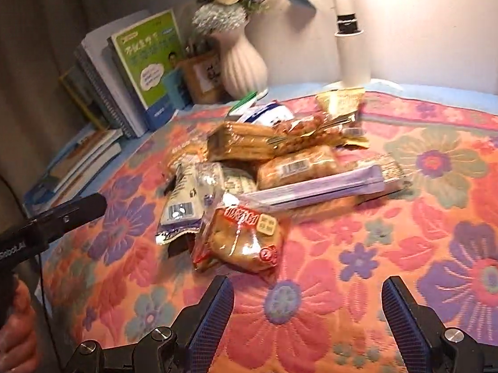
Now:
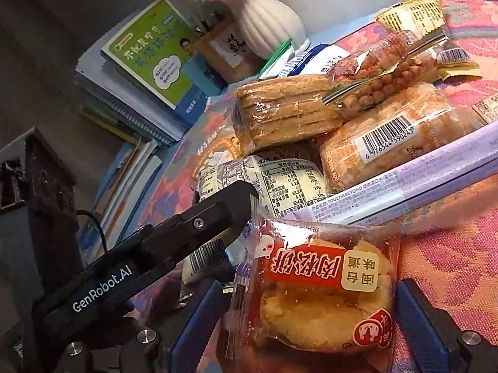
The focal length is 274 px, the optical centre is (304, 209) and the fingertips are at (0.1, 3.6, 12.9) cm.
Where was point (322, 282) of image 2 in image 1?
[247, 225]
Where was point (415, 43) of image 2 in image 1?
[329, 121]
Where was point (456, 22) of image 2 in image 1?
[368, 109]
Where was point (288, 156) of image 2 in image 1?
[238, 167]
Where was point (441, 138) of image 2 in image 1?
[323, 174]
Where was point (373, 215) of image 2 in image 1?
[277, 204]
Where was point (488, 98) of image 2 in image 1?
[361, 160]
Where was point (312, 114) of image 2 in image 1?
[258, 148]
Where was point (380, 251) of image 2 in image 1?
[278, 221]
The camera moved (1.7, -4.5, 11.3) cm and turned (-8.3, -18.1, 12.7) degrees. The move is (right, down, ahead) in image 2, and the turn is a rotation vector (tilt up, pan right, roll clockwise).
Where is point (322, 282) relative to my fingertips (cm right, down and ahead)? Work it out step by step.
Same point in image 1: (247, 225)
Lens distortion: small
With the camera's turn undone = (247, 225) rotated by (8.3, 18.1, -12.7) degrees = (334, 188)
Parallax in y = 188 - 282 = -94 px
Pixels from centre = 188 - 209 = -21 px
Depth = (focal length * move down - pixels from centre * move ahead) / parallax = (274 * (-4.5) - (-21) * 11.3) / (-94) = (-1233 - (-237.3)) / (-94) = -995.7 / (-94) = 10.6 cm
Right of the camera = (x - centre x) * depth / focal length = (322 - 304) * 10.6 / 274 = 0.7 cm
Down from the camera = (y - centre y) * depth / focal length = (282 - 209) * 10.6 / 274 = 2.8 cm
From the fingertips = (right, down, depth) - fingertips = (0.7, 2.8, 10.6) - (0.1, 3.6, 12.9) = (0.6, -0.8, -2.3) cm
Between the fingers? maybe
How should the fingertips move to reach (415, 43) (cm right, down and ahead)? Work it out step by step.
Same point in image 1: (329, 121)
Lens distortion: too large to triangulate
Depth ~ 13.8 cm
Right of the camera ~ 7.0 cm
Down from the camera ~ -10.4 cm
From the fingertips = (right, down, depth) - fingertips = (7.0, -10.4, 13.8) - (0.1, 3.6, 12.9) = (6.9, -14.0, 0.9) cm
Between the fingers? no
